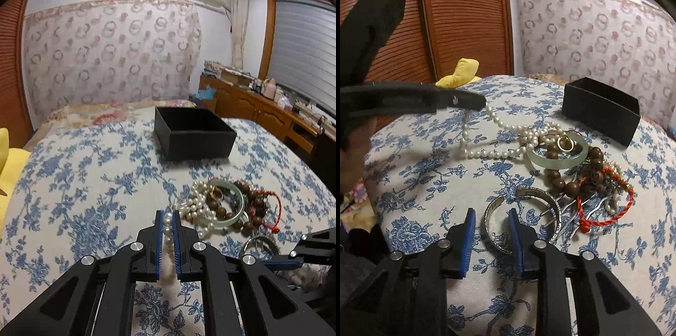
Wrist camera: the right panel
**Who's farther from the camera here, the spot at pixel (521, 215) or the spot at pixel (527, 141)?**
the spot at pixel (527, 141)

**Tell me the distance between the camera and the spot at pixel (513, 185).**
153 mm

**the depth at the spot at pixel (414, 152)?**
191 mm

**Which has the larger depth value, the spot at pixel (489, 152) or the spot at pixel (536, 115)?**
the spot at pixel (536, 115)

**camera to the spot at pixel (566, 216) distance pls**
129 mm

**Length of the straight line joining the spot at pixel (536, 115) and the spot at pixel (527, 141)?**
94 mm

